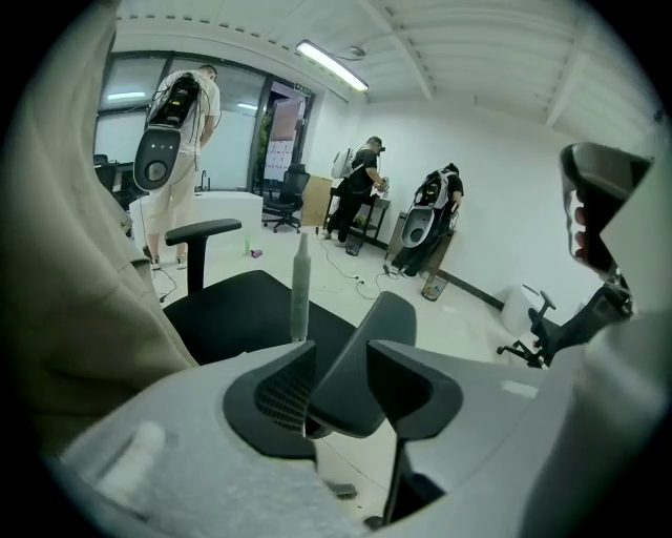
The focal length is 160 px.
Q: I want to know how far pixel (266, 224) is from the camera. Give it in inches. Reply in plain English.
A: Pixel (266, 224) appears at a camera distance of 102.4 inches.
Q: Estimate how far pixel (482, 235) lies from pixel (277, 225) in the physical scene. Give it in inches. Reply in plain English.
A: Pixel (482, 235) lies at a distance from pixel (277, 225) of about 118.1 inches.
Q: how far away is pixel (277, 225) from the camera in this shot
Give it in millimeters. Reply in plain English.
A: Pixel (277, 225) is at a depth of 2396 millimeters.
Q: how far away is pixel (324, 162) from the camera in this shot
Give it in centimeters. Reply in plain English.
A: Pixel (324, 162) appears at a camera distance of 266.6 centimeters.
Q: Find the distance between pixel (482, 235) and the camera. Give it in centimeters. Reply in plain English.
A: Pixel (482, 235) appears at a camera distance of 167.4 centimeters.
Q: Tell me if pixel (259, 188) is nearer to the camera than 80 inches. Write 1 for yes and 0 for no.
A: 0
